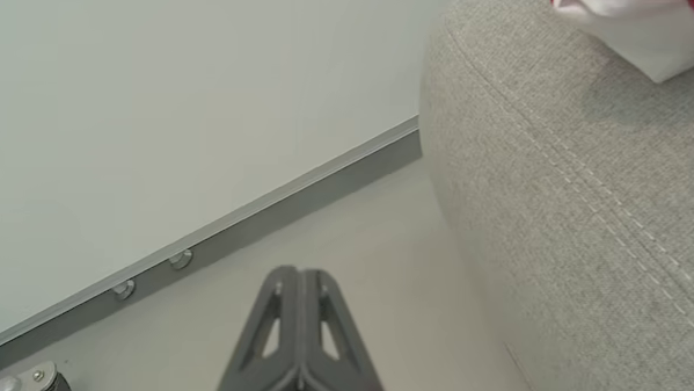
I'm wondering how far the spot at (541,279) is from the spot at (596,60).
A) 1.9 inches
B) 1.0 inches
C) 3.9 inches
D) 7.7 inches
C
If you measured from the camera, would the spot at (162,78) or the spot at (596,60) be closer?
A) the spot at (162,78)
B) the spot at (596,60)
B
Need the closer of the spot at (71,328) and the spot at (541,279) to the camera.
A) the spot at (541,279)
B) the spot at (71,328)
A
